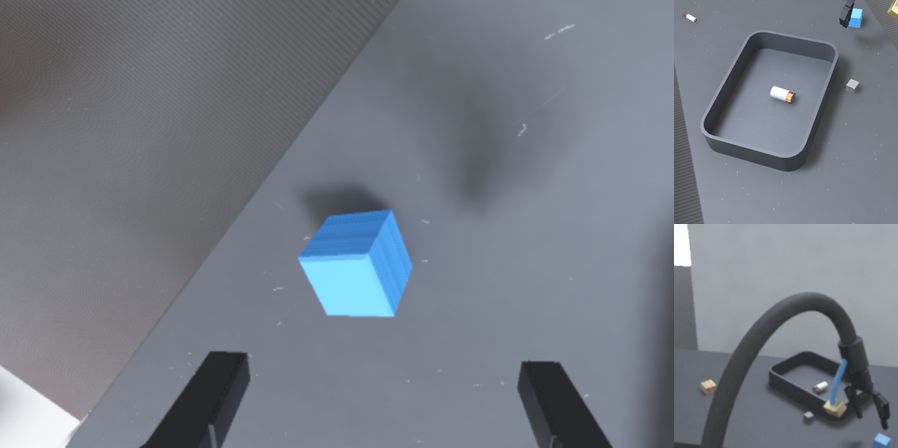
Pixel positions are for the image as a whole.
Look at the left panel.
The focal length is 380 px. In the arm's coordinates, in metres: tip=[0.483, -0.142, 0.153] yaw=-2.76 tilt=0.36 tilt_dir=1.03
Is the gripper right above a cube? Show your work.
Cube: at (358, 263)
Where the gripper would land: (433, 227)
Error right in the image ≈ -0.023 m
Error up in the image ≈ 0.002 m
Image right, in the arm's axes = (cos(yaw), sin(yaw)) = (cos(-2.76), sin(-2.76)) = (-0.928, -0.372)
Image up, in the arm's axes = (-sin(yaw), cos(yaw)) = (0.372, -0.928)
Move = error right × image right + error up × image up = -0.023 × (-0.928, -0.372) + 0.002 × (0.372, -0.928) = (0.022, 0.007) m
Target = tip + move = (0.483, -0.142) + (0.022, 0.007) = (0.505, -0.135) m
Length of the move = √(0.022² + 0.007²) = 0.023 m
Lined up (within 0.02 m)? 0.023 ≥ 0.02, so no
